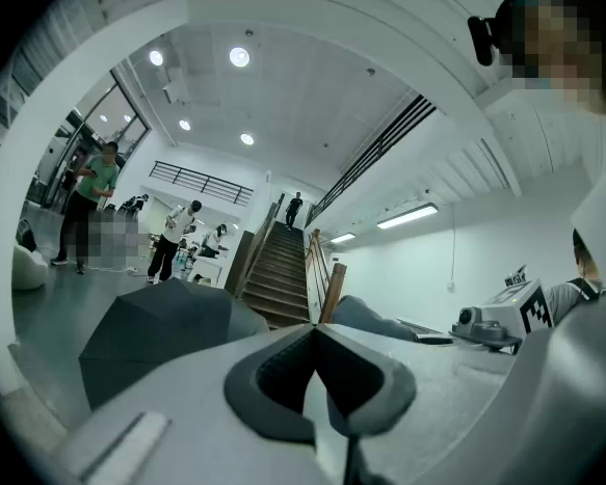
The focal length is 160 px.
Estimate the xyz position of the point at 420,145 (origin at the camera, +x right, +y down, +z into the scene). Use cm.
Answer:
(128.0, -108.6, 132.3)

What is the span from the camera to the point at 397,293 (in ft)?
7.945

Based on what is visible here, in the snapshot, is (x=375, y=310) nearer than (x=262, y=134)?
Yes

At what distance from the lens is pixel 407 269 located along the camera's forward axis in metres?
2.394

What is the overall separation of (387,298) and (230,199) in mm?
6202

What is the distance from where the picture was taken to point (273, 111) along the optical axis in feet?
14.013

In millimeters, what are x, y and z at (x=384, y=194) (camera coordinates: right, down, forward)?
(1293, -778, 2291)

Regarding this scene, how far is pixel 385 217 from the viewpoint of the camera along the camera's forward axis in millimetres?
3015

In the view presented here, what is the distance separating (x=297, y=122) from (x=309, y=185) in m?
2.813

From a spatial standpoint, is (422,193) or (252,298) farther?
(252,298)

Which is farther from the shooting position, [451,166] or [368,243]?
[368,243]

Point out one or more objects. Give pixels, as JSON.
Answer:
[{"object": "umbrella", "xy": [153, 323]}]

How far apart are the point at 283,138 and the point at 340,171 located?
271.7cm

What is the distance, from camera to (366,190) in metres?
2.387

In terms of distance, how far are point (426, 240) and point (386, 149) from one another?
5.450 ft

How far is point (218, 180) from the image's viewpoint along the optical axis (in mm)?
5796

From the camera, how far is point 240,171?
20.064ft

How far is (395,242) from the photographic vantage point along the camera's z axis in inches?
114.42
